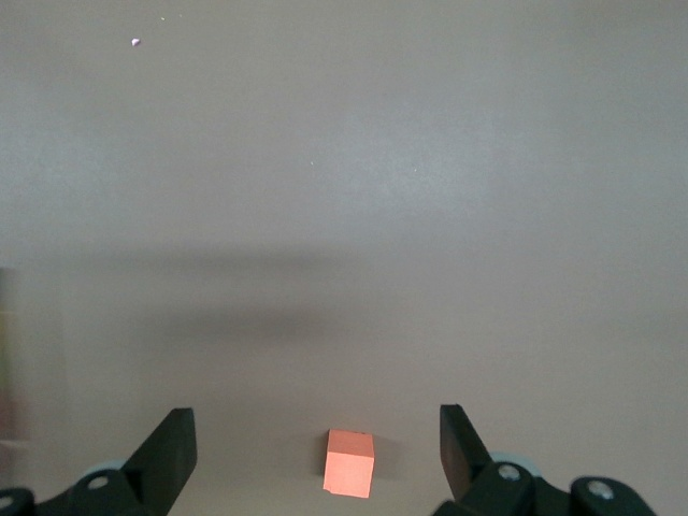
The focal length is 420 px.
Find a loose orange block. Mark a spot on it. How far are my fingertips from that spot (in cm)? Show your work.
Where the fingertips would meet: pixel (319, 411), depth ≈ 16.4 cm
Loose orange block: pixel (349, 463), depth ≈ 54.5 cm
Forward = object depth - fingertip depth = 54.5 - 16.4 = 38.1 cm
Right of the fingertips ≈ 1.5 cm
Down from the fingertips ≈ 20.9 cm
Total distance = √(forward² + right² + down²) = √(38.1² + 1.5² + 20.9²) = 43.5 cm
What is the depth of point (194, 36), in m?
0.525
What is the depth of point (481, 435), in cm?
59.9
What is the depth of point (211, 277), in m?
0.566
